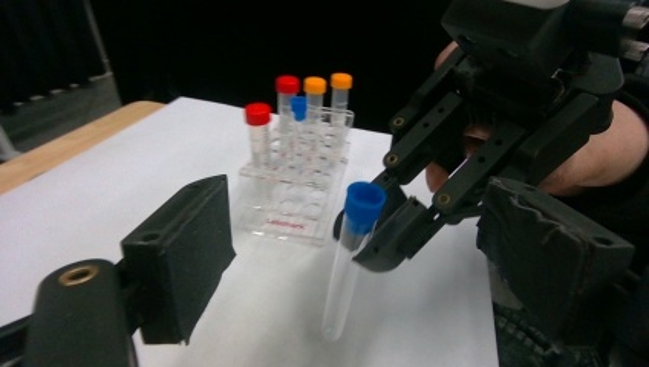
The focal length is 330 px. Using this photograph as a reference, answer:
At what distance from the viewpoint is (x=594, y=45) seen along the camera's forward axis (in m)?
0.121

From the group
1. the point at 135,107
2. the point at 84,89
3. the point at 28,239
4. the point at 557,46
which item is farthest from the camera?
the point at 84,89

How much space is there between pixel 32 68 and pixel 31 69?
0.015 metres

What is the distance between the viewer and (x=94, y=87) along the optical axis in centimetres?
215.5

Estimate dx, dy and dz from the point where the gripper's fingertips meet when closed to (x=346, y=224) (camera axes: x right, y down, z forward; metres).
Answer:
(0.000, 0.010, 0.033)

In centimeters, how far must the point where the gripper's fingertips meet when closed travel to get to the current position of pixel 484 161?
6.9

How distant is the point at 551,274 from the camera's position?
0.068 metres

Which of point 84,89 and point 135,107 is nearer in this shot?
point 135,107

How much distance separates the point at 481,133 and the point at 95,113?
7.227 feet

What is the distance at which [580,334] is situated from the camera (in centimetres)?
6.4

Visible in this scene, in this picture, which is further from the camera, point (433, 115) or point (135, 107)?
point (135, 107)

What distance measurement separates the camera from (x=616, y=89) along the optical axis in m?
0.128

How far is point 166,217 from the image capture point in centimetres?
8.0

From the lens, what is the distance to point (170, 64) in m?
1.316

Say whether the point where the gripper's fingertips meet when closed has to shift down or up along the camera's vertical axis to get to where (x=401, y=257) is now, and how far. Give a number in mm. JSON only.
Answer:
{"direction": "down", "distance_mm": 27}

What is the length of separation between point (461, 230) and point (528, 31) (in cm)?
26.4

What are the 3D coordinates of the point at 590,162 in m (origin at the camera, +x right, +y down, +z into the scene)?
(0.130, -0.010, 0.162)

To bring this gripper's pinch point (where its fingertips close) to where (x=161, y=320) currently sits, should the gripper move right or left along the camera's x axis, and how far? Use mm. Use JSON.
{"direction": "left", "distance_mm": 46}

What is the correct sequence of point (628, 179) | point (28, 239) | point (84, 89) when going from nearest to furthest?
point (628, 179)
point (28, 239)
point (84, 89)

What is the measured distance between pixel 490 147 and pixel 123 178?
39.7cm

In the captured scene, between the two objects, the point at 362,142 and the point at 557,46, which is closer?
the point at 557,46

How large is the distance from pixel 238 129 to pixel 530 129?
429mm

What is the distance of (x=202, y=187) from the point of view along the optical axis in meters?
0.096

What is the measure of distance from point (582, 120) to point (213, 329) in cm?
25.6

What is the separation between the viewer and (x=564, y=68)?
5.32 inches

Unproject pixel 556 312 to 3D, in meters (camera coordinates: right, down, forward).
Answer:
(0.047, 0.026, 0.067)

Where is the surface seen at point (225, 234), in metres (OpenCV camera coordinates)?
(-0.030, 0.015, 0.101)
